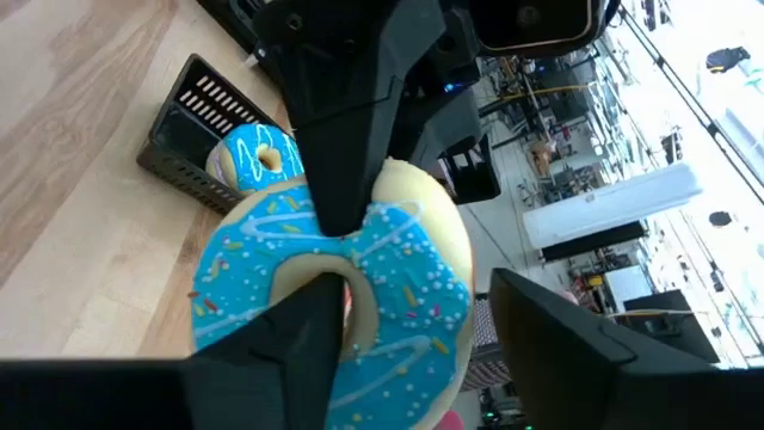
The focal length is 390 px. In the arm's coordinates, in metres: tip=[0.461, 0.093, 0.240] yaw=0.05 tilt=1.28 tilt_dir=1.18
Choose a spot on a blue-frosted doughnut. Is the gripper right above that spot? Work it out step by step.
Blue-frosted doughnut: at (346, 298)
Going straight down, the gripper lands at: (33, 407)
Gap right in the image ≈ -0.014 m (measured parallel to the ground, though from here the point appears right of the landing spot)
Gap up in the image ≈ -0.007 m (measured parallel to the ground, though from here the point appears above the landing spot)
Image right, in the arm's axes = (cos(yaw), sin(yaw)) = (cos(0.05), sin(0.05)) = (0.999, 0.050)
Image up, in the arm's axes = (-sin(yaw), cos(yaw)) = (-0.050, 0.999)
Move = gap right × image right + gap up × image up = -0.014 × (0.999, 0.050) + (-0.007) × (-0.050, 0.999) = (-0.014, -0.008) m
Target = tip + move = (0.461, 0.093) + (-0.014, -0.008) = (0.447, 0.085) m
Distance to move = √((-0.014)² + (-0.008)²) = 0.016 m
Lined up (within 0.02 m)? 0.016 < 0.02, so yes
